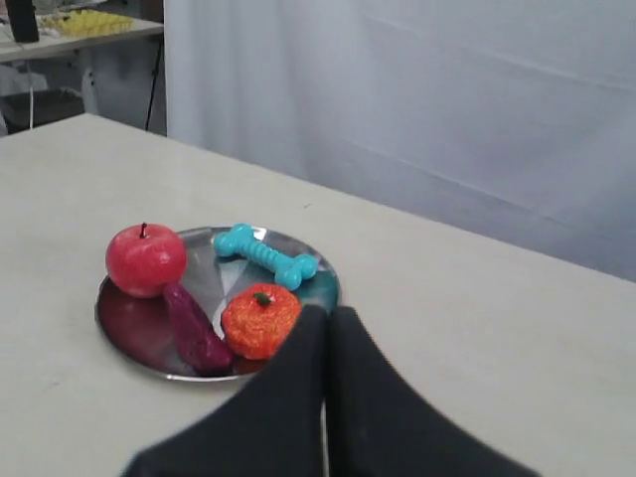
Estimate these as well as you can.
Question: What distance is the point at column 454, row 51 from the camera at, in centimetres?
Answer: 99.5

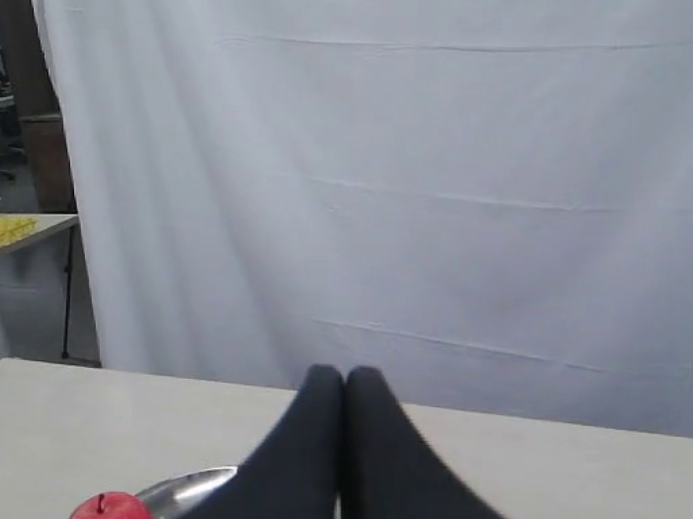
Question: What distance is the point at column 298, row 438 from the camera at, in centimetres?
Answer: 8.8

